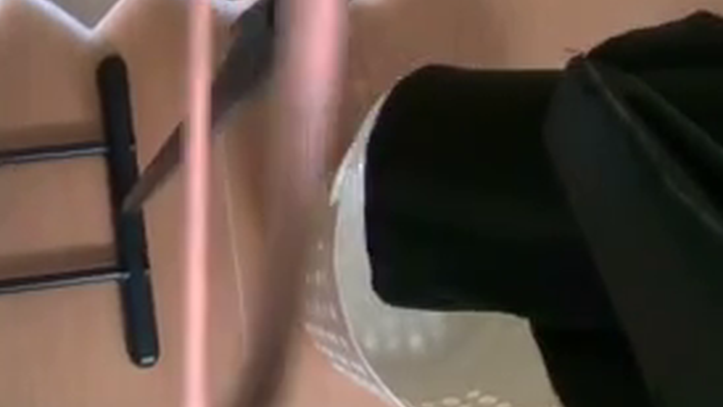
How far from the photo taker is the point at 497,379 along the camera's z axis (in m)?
1.068

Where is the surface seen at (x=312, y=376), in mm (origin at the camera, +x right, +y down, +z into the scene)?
(-64, 222, 1143)

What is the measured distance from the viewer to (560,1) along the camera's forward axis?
1344 mm

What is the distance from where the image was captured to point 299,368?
3.754ft

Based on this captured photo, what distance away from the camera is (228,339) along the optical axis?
1115 mm

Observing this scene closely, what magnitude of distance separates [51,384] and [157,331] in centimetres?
14.5

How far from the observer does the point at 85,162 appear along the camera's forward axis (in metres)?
1.074

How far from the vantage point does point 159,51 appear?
1.126m

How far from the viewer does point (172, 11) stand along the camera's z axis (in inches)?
44.97

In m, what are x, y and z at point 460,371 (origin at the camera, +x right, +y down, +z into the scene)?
(0.109, 0.192, 1.061)

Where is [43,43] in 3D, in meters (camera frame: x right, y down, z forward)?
(-0.413, -0.209, 1.076)

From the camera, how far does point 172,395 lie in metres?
1.078

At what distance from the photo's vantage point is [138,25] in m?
1.120

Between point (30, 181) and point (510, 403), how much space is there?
624 millimetres
